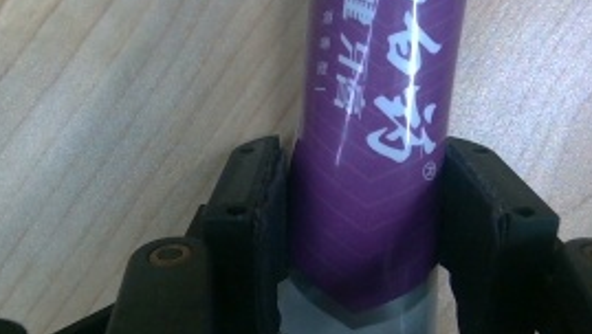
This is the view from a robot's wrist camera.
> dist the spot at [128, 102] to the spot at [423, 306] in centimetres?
7.7 centimetres
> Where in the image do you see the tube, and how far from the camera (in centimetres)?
[388, 64], 7.3 centimetres
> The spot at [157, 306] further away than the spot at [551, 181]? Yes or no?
no
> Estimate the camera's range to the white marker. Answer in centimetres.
not in this picture
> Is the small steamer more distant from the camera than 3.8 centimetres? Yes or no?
no small steamer in view
